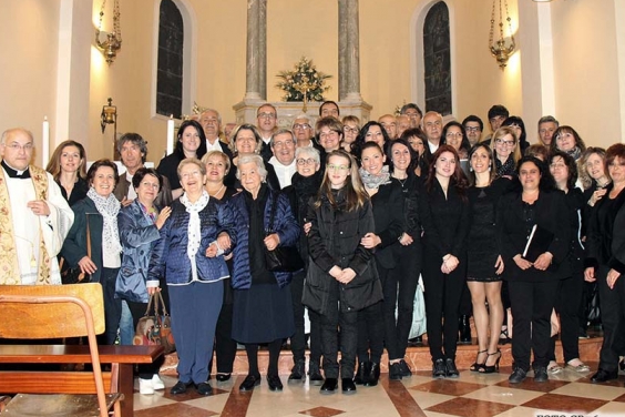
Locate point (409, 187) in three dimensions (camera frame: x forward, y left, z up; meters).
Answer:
(4.32, -0.65, 0.14)

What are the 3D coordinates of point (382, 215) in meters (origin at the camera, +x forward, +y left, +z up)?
(4.15, -0.45, -0.05)

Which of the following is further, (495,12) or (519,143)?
(495,12)

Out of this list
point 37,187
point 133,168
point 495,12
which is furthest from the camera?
point 495,12

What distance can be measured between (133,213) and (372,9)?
8985 mm

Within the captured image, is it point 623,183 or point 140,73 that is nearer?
point 623,183

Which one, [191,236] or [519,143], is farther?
[519,143]

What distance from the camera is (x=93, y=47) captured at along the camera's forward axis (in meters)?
8.05

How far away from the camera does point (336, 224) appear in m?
3.97

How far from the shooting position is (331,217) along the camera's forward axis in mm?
3978

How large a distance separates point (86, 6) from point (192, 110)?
3.79m

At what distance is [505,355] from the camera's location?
4695 millimetres

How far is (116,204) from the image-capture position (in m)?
4.25

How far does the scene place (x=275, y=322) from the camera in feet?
13.2

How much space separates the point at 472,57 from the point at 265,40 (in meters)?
3.44

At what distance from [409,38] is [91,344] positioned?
10.5 m

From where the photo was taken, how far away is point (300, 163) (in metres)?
4.35

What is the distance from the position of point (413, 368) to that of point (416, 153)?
4.99ft

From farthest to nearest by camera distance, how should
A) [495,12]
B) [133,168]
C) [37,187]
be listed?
[495,12]
[133,168]
[37,187]

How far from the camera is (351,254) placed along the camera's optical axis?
393cm

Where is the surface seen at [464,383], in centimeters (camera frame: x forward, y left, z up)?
(412, -96, -110)

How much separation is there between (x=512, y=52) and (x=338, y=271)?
5.89 meters

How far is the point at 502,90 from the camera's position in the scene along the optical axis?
9.28 m
